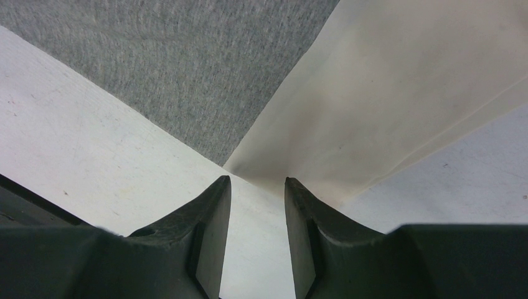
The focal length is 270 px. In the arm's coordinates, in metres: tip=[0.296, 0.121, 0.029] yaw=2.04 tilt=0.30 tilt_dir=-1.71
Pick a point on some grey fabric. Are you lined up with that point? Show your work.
Grey fabric: pixel (191, 58)
Spot straight below the gripper: (263, 161)
Offset right in the picture ≈ -0.037 m
Offset up in the picture ≈ 0.060 m
Picture right, in the arm's axes = (cos(yaw), sin(yaw)) = (cos(2.04), sin(2.04)) = (-0.452, 0.892)
Picture up, in the arm's axes = (-sin(yaw), cos(yaw)) = (-0.892, -0.452)
Move = offset right × picture right + offset up × picture up = -0.037 × (-0.452, 0.892) + 0.060 × (-0.892, -0.452) = (-0.037, -0.060) m
Target = tip + move = (0.296, 0.121) + (-0.037, -0.060) = (0.259, 0.061) m
Length of the move = √((-0.037)² + (-0.060)²) = 0.070 m
Lined up (within 0.02 m)? 0.070 ≥ 0.02, so no
